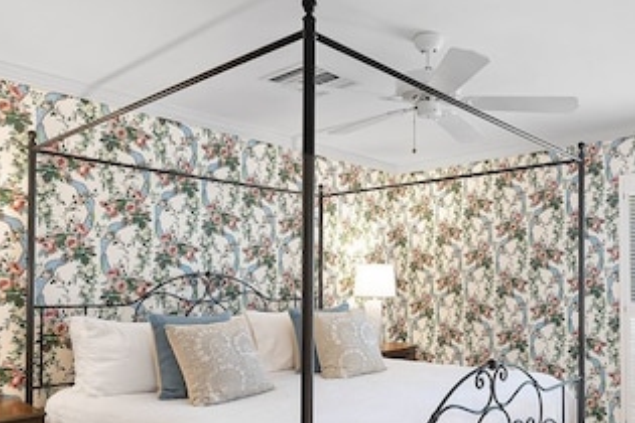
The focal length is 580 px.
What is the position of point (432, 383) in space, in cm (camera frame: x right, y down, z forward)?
(64, 95, 309)

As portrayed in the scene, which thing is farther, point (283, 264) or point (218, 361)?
point (283, 264)

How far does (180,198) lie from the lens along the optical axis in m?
4.09

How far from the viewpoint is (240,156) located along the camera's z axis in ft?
14.5

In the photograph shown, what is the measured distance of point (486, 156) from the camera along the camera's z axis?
480 cm

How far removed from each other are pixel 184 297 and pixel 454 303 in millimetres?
2230

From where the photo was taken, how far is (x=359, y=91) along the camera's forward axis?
357 cm

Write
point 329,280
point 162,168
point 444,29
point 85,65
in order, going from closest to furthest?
point 444,29
point 85,65
point 162,168
point 329,280

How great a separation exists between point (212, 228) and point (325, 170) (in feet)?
4.02

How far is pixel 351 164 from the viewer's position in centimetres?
522

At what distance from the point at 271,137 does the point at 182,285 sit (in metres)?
1.27

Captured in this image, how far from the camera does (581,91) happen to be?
3.37 metres

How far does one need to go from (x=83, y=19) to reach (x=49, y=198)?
1.14m

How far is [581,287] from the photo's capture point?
295cm

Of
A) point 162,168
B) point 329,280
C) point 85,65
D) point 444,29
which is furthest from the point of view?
point 329,280

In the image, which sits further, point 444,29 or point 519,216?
point 519,216

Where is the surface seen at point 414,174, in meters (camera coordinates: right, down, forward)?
(0.93, -0.34, 5.46)

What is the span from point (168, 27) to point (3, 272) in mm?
1579

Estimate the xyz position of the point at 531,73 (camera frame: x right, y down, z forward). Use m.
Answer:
(1.17, -0.75, 3.12)

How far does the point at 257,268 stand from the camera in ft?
14.4

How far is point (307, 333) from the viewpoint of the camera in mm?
1750

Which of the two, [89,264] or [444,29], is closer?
[444,29]

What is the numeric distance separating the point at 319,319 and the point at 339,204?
1.67 meters
